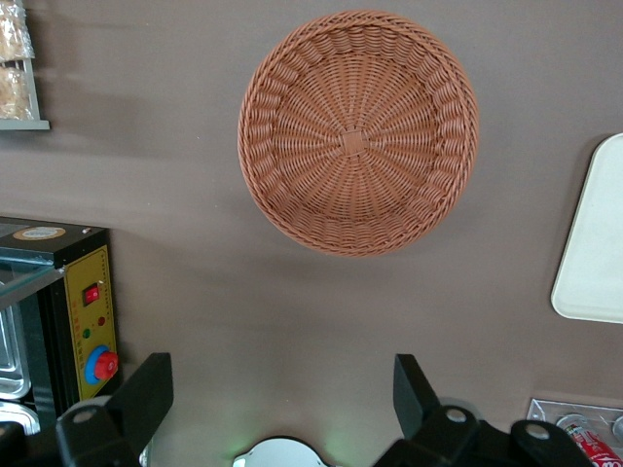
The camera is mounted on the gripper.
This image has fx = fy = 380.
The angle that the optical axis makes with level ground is 73°.
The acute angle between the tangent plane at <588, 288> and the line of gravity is 89°.
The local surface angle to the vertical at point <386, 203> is 87°.
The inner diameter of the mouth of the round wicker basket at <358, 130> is 273 millimeters.
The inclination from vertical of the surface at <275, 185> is 32°.
